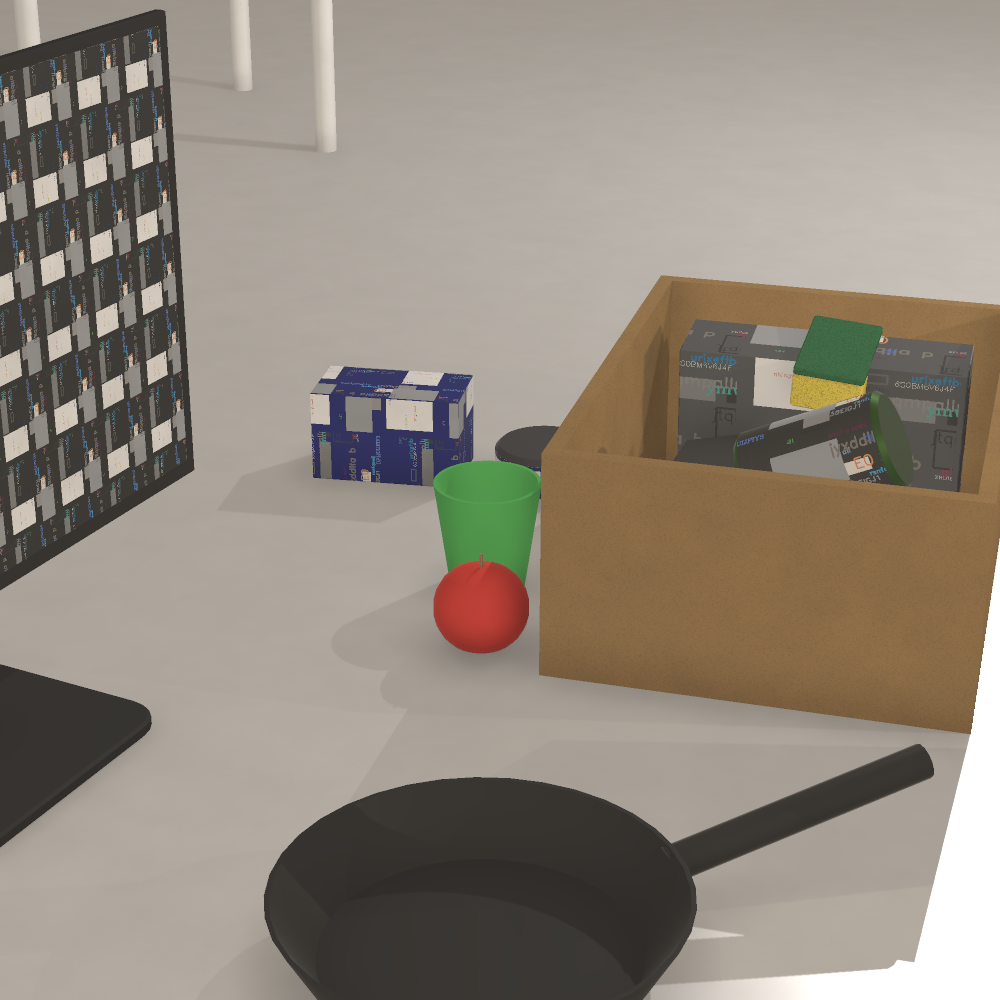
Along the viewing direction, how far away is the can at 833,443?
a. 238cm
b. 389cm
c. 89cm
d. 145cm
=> d.
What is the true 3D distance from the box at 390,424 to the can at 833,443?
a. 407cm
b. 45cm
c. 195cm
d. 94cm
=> b.
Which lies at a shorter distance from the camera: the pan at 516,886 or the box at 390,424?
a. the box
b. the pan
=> b.
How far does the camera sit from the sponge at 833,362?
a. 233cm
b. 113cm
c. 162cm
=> c.
